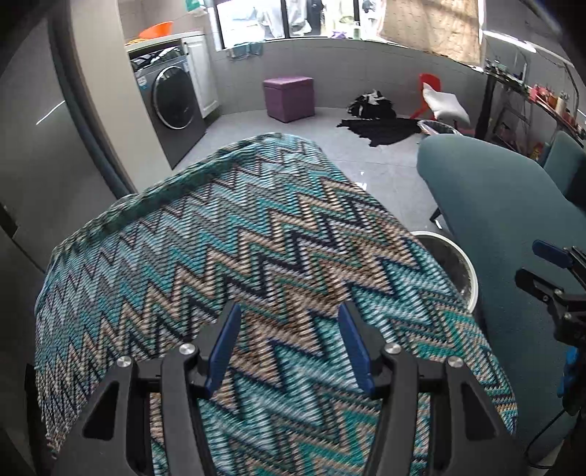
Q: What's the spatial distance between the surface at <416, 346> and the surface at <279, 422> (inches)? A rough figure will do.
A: About 5 inches apart.
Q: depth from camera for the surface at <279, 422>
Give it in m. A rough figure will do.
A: Estimated at 0.14 meters.
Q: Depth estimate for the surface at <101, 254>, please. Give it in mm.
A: Depth: 265 millimeters.
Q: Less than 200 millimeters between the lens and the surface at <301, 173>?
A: no
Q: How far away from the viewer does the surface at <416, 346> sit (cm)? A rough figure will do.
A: It's roughly 16 centimeters from the lens.
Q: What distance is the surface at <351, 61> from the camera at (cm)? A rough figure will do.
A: I'd estimate 135 centimeters.
